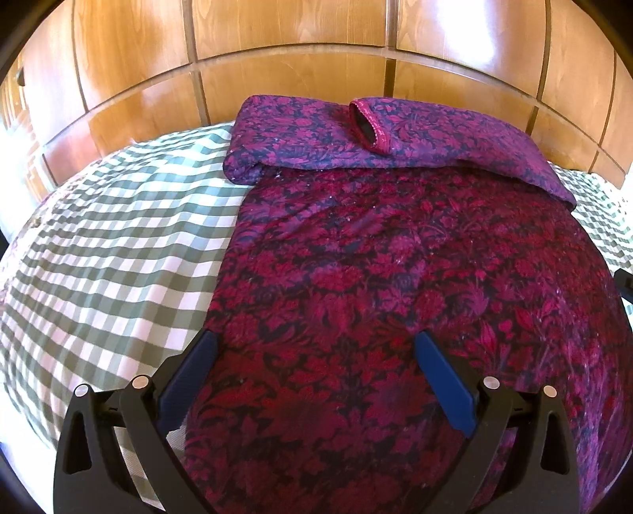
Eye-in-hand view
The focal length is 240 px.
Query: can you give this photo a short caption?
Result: a dark red floral cloth, folded over at the top, lies on a green and white checked sheet in front of wooden panels.
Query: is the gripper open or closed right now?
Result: open, with its jaws wide apart
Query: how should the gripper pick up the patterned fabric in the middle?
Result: pinch a fold or edge and lift gently
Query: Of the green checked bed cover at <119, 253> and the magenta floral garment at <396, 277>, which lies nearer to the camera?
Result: the magenta floral garment
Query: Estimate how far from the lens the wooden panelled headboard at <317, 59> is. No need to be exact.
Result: 33 cm
